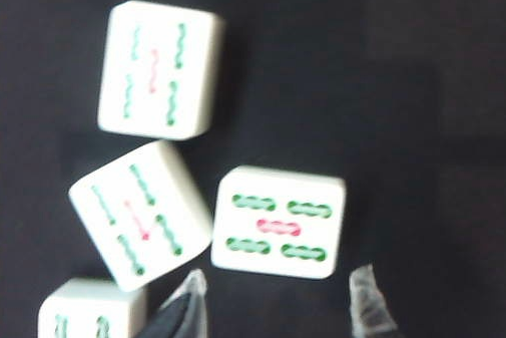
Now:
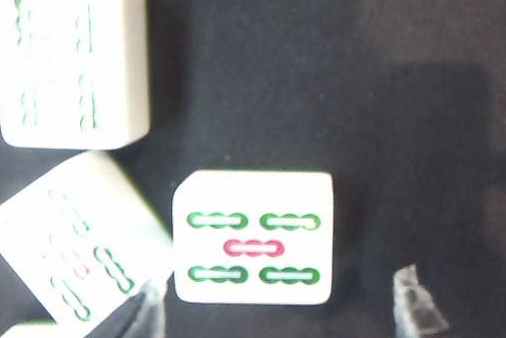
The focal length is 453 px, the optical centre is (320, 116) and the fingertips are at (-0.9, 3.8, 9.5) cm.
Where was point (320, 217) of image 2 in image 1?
[331, 208]
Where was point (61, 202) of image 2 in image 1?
[134, 178]
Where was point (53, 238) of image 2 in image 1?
[124, 205]
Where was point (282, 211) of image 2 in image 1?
[303, 201]
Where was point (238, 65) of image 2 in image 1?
[281, 83]
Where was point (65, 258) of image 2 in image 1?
[131, 222]
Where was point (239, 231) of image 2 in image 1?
[268, 213]
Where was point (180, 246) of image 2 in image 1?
[221, 220]
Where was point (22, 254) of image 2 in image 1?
[98, 215]
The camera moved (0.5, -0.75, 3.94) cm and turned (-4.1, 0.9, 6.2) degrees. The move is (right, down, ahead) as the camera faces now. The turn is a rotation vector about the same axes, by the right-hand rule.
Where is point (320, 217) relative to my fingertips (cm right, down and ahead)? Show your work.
Same point in image 1: (331, 208)
Lens distortion: small
Corrected for the turn = (331, 208) rotated by (4.1, -0.9, -6.2) degrees = (332, 173)
Parallax in y = 173 - 217 = -44 px
Pixels from centre = 173 - 116 = 57 px
Depth = (focal length × move down - pixels from centre × move ahead) / parallax = (453 × (-0.75) - 57 × 3.94) / (-44) = (-339.75 - 224.58) / (-44) = -564.33 / (-44) = 12.8 cm
Right of the camera = (x - centre x) × depth / focal length = (320 - 320) × 12.8 / 453 = 0.0 cm
Down from the camera = (y - centre y) × depth / focal length = (217 - 116) × 12.8 / 453 = 2.9 cm
From the fingertips = (right, down, depth) - fingertips = (0.0, 2.9, 12.8) - (-0.9, 3.8, 9.5) = (0.9, -0.9, 3.3) cm
Between the fingers? no
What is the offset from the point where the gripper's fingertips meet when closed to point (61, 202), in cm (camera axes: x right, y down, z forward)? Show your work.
Same point in image 1: (134, 178)
Lens distortion: small
Corrected for the turn = (134, 178) rotated by (4.1, -0.9, -6.2) degrees = (133, 166)
Parallax in x = 133 - 61 = 72 px
Pixels from centre = 133 - 320 = -187 px
Depth = (focal length × move right - pixels from centre × move ahead) / parallax = (453 × 0.5 - (-187) × 3.94) / 72 = (226.5 - (-736.78)) / 72 = 963.28 / 72 = 13.4 cm
Right of the camera = (x - centre x) × depth / focal length = (61 - 320) × 13.4 / 453 = -7.7 cm
Down from the camera = (y - centre y) × depth / focal length = (202 - 116) × 13.4 / 453 = 2.5 cm
From the fingertips = (right, down, depth) - fingertips = (-7.7, 2.5, 13.4) - (-0.9, 3.8, 9.5) = (-6.8, -1.3, 3.9) cm
Between the fingers? no
